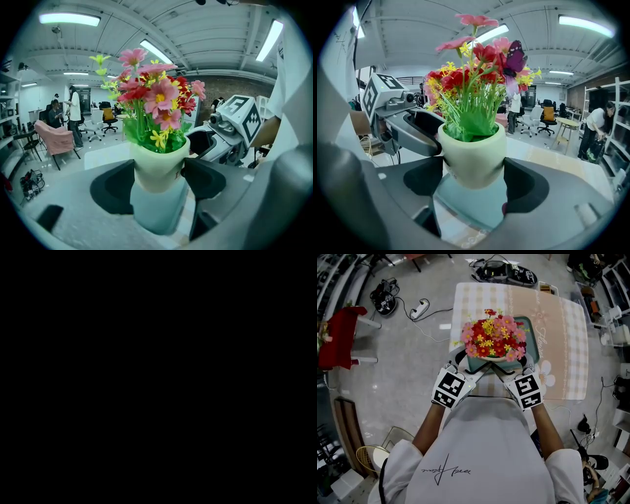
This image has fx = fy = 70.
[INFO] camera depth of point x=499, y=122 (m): 1.79
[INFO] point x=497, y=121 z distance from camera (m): 1.78
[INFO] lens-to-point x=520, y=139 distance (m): 1.88
